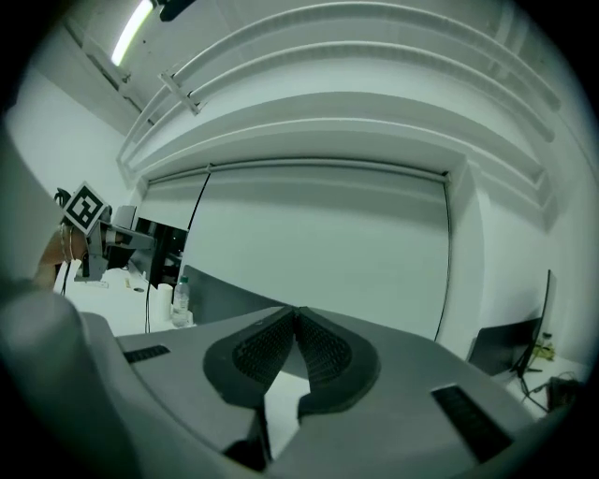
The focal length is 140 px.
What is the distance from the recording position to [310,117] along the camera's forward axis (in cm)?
69.9

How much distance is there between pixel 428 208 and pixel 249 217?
3.352 ft

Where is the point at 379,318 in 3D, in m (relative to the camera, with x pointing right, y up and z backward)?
(0.365, -0.366, -0.541)

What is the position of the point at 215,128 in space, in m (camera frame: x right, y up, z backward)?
(-0.686, 0.902, -0.893)

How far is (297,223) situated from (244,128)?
86.5 centimetres

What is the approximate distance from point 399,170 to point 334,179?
0.38 metres

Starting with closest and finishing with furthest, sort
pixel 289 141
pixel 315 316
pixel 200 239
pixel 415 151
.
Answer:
pixel 315 316, pixel 415 151, pixel 289 141, pixel 200 239

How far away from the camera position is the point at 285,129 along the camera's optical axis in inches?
26.63

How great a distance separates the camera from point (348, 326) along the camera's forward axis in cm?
7.5

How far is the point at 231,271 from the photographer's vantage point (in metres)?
0.79

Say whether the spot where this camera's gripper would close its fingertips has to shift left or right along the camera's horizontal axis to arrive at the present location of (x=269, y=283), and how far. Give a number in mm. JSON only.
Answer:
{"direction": "left", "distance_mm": 150}

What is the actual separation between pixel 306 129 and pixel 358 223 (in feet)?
1.84

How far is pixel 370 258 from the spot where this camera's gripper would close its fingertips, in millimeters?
613

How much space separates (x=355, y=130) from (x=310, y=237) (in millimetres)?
584

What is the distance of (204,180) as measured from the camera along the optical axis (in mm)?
1104

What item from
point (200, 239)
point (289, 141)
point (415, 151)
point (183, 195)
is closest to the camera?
point (415, 151)

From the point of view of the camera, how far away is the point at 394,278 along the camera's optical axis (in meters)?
0.57

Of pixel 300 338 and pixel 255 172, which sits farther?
pixel 255 172

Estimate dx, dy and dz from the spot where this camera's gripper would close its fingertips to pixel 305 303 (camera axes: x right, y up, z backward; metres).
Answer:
(0.038, -0.261, -0.533)

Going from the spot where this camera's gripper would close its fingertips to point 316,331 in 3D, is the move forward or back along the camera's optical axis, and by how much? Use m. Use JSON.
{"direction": "back", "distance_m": 0.026}

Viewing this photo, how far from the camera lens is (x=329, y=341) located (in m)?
0.07

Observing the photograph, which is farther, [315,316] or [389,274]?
[389,274]

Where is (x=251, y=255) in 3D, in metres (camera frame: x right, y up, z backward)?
(-0.271, -0.102, -0.777)

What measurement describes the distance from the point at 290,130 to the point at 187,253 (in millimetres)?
1121

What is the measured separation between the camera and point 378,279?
584mm

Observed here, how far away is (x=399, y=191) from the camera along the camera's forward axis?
64.7 cm

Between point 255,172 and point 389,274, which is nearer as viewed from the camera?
point 389,274
